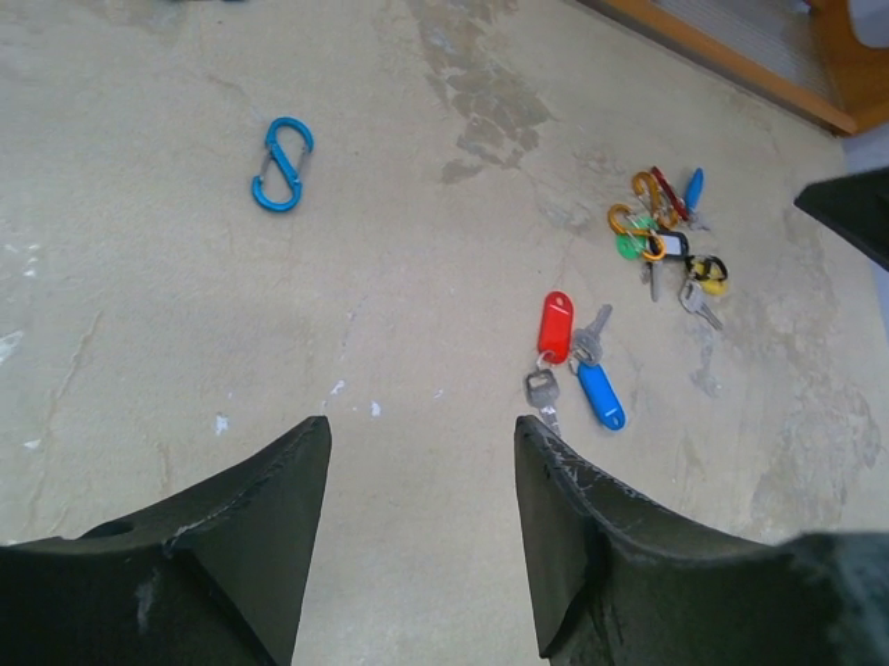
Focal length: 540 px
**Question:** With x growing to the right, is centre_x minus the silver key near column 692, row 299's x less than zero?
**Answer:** Yes

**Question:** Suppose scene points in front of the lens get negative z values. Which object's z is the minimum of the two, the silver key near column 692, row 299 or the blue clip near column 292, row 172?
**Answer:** The silver key

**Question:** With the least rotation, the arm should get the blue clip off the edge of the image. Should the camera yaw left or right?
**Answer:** Right

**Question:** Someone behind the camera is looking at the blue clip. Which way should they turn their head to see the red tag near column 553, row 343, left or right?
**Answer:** Right

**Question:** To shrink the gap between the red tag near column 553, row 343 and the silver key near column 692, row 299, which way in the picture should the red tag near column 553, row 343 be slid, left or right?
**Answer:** Right

